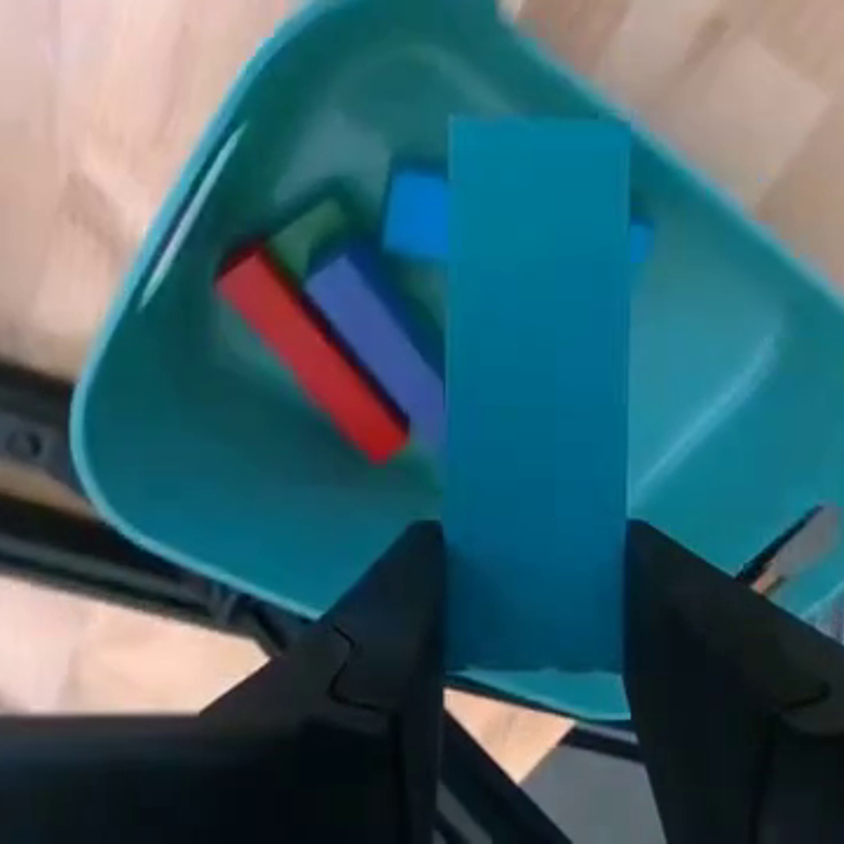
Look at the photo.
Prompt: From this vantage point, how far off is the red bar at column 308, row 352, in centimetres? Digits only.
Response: 22.3

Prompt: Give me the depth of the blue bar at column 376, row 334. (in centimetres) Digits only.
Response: 22.2

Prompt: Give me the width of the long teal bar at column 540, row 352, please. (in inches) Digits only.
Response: 0.9

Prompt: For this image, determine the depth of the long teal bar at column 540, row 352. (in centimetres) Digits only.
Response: 9.3

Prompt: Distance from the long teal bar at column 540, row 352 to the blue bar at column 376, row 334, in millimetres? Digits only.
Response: 134

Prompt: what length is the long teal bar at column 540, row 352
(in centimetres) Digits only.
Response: 6.7

